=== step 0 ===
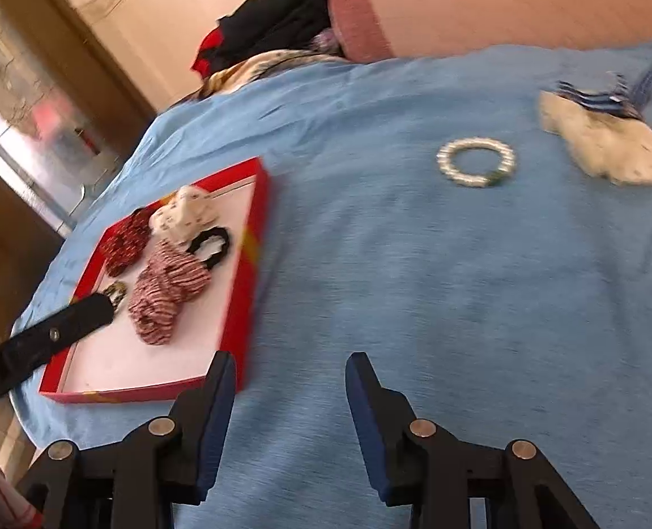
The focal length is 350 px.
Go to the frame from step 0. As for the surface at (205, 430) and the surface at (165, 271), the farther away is the surface at (165, 271).
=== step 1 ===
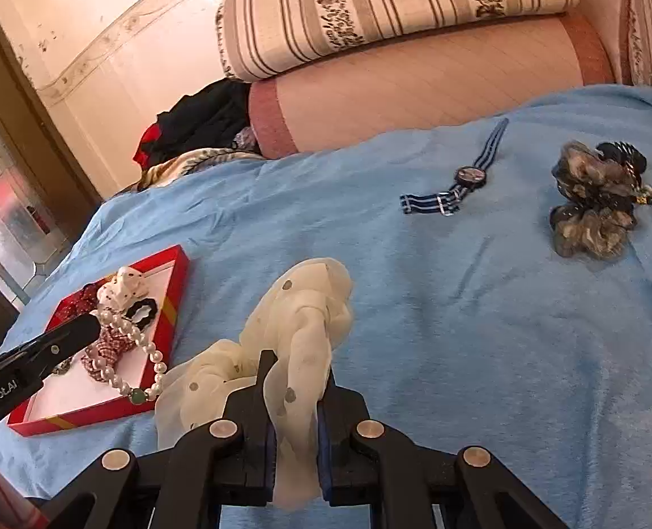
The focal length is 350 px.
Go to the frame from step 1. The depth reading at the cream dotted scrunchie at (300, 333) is 10.7 cm.
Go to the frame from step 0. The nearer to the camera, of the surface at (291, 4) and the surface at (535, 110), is the surface at (535, 110).
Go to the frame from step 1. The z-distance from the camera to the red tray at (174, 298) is 39.4 cm.
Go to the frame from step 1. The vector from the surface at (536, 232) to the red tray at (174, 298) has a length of 41.2 cm.
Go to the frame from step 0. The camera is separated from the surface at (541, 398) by 14.4 cm.
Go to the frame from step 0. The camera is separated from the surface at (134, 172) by 65.0 cm.
